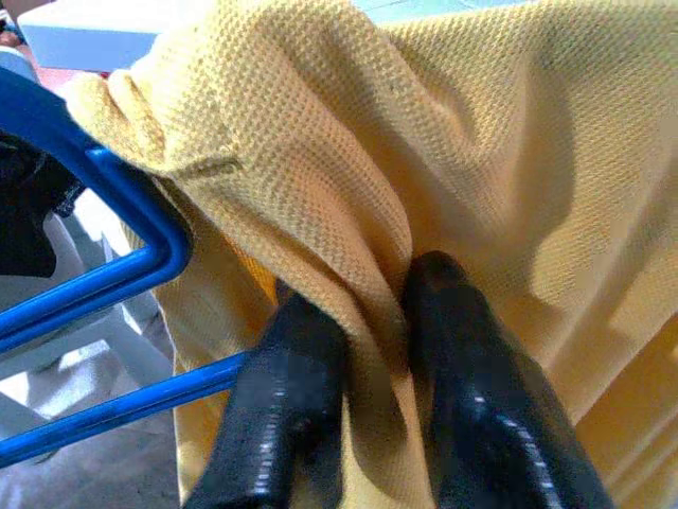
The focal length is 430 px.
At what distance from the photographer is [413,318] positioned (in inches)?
3.02

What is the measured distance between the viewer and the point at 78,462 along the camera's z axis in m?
0.866

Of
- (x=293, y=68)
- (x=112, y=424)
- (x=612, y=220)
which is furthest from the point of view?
(x=112, y=424)

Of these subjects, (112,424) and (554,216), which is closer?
(554,216)

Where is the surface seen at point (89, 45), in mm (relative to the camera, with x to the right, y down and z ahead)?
(-223, -185, 388)

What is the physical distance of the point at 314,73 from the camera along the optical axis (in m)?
0.062

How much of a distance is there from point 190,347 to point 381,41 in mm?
91

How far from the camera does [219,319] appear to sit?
109mm

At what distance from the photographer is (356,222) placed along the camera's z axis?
71 millimetres

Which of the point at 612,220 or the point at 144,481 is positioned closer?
the point at 612,220

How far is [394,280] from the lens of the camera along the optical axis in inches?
3.27

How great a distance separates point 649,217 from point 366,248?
68 mm

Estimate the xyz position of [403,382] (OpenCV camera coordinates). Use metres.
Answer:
(0.012, 0.024, 0.080)

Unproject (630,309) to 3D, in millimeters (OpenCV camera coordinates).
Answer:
(75, 15, 110)

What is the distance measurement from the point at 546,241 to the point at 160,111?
0.081 m

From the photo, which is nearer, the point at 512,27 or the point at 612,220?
the point at 512,27

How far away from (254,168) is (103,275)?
56 millimetres

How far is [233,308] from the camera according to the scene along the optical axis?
0.349ft

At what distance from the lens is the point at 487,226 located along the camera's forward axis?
0.090 m

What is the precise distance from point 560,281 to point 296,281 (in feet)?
0.216

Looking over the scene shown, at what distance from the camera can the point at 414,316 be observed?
0.249ft

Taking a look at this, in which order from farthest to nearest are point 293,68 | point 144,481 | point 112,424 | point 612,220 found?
point 144,481 → point 112,424 → point 612,220 → point 293,68
